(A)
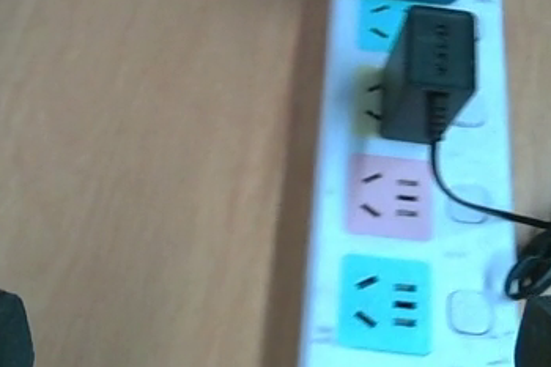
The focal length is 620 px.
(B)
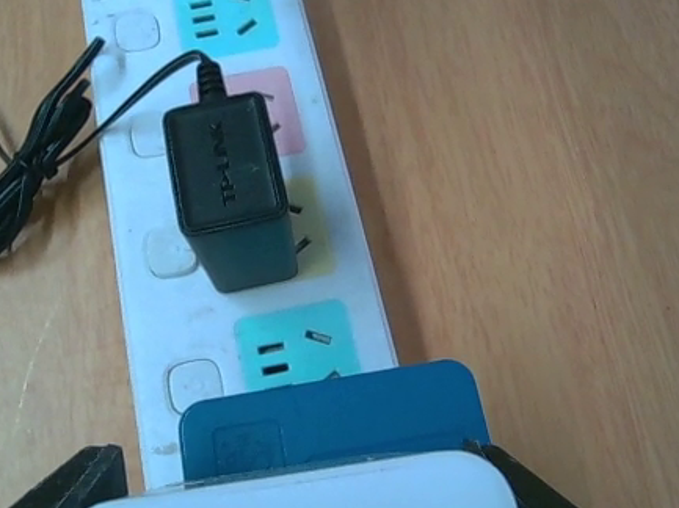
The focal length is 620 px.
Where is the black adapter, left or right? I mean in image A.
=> Right.
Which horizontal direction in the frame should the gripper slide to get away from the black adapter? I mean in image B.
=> Right.
